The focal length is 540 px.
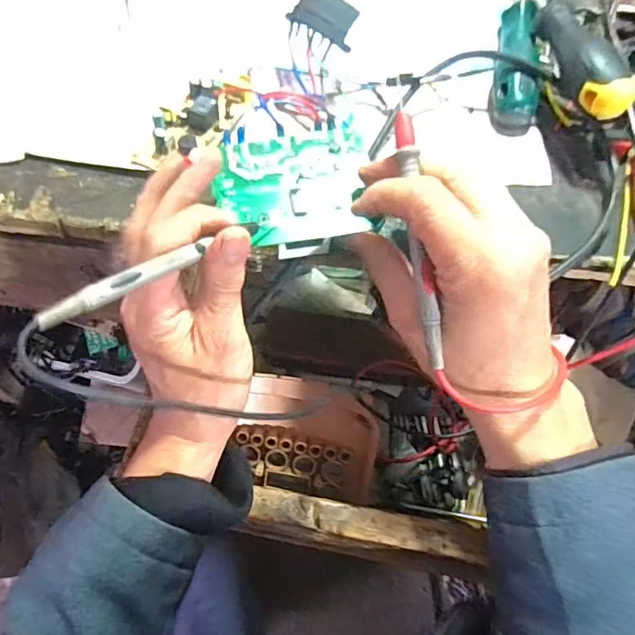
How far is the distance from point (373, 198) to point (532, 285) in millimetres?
84

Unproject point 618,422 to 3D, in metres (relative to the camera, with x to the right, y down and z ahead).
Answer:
(0.226, 0.082, 0.464)

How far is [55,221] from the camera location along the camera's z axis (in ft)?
1.108

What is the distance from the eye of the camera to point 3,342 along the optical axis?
2.884ft

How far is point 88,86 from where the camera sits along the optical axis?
0.403 metres

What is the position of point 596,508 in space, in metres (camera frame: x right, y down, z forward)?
(0.129, 0.092, 0.284)

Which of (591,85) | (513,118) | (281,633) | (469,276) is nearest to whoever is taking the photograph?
(469,276)

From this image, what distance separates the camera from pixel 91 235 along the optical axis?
344 mm

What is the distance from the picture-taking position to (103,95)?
1.338 feet

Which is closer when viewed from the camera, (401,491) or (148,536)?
(148,536)

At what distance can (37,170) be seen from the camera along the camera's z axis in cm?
35.6

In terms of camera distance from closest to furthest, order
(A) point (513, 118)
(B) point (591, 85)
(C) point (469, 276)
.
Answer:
(C) point (469, 276)
(B) point (591, 85)
(A) point (513, 118)

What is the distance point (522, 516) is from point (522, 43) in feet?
1.012

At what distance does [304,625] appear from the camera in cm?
95.6

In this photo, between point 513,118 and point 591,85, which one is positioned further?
point 513,118

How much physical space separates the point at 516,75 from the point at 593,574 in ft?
0.982

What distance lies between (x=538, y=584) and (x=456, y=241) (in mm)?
180

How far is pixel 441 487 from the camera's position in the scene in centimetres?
44.6

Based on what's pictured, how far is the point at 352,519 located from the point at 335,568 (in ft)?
2.445

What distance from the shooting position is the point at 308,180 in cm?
32.4

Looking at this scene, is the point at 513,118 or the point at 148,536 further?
the point at 513,118

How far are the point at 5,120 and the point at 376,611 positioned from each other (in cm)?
97.6

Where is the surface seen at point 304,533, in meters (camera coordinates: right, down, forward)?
(-0.013, 0.142, 0.354)
